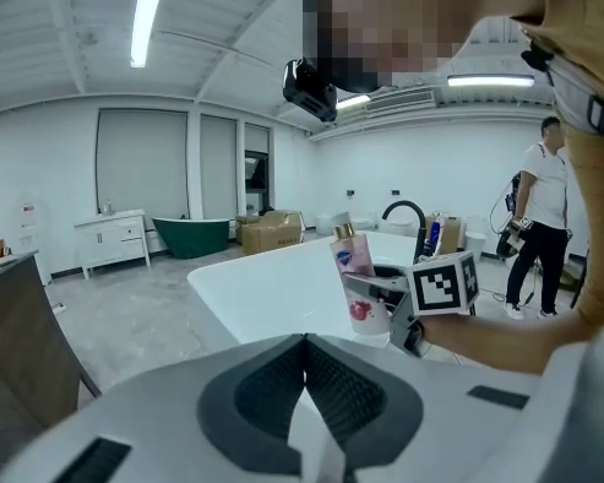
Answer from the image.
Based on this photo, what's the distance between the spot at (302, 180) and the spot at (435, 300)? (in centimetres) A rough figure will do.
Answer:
479 centimetres
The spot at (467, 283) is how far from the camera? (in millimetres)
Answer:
177 millimetres
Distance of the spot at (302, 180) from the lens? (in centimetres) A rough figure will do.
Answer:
468 centimetres
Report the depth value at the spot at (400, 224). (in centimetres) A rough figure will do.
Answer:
308 centimetres
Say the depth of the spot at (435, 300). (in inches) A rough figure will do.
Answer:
8 inches
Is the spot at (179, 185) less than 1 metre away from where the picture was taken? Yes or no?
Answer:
no
